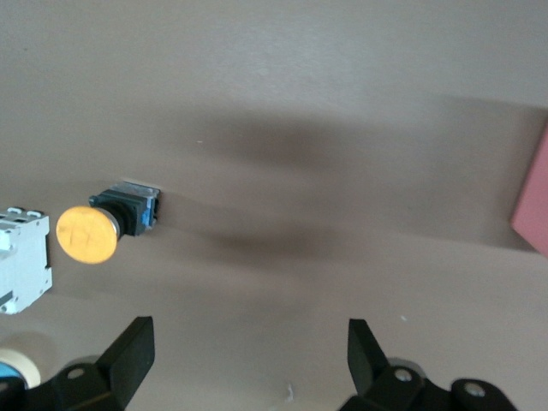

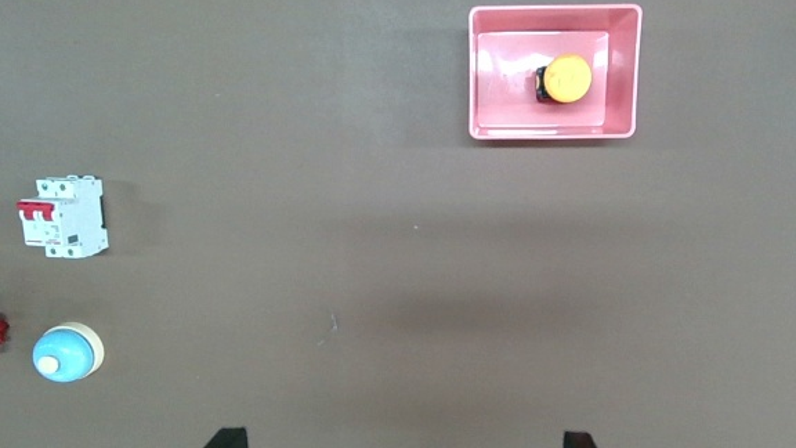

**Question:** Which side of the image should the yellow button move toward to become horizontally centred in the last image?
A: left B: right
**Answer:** A

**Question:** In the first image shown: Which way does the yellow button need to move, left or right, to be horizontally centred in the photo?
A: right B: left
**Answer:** A

